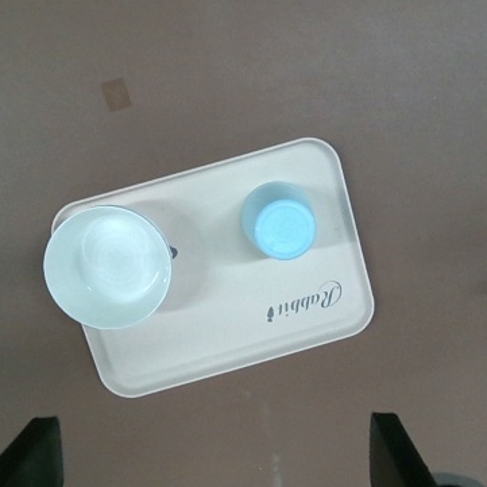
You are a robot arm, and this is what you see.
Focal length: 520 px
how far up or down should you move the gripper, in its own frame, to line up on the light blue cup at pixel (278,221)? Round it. Move 4 centimeters up.
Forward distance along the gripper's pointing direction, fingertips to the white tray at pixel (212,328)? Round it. About 40 centimeters along the axis.
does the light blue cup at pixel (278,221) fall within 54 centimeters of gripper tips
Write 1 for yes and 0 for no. 1
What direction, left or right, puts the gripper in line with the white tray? That's left.
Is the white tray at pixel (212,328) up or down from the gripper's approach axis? The gripper should go down.
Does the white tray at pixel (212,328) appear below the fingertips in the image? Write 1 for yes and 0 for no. 0.
